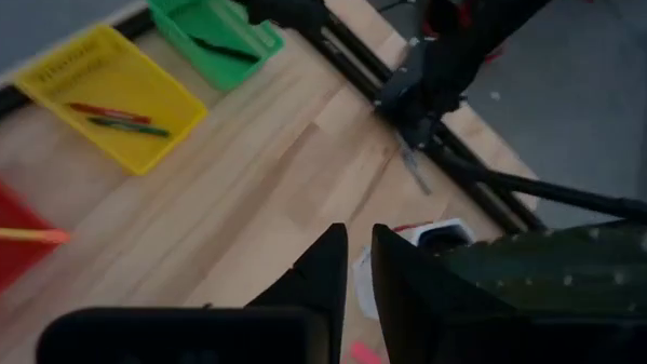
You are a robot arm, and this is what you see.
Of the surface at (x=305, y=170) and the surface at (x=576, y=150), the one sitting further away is the surface at (x=576, y=150).
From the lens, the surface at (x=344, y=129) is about 574 mm away.
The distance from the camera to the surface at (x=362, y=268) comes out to 486 mm.
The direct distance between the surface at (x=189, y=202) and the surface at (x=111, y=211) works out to 83 mm.
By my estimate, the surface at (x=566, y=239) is 248 mm from the camera.
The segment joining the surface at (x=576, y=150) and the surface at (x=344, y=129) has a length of 2586 mm.
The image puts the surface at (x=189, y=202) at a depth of 438 mm.
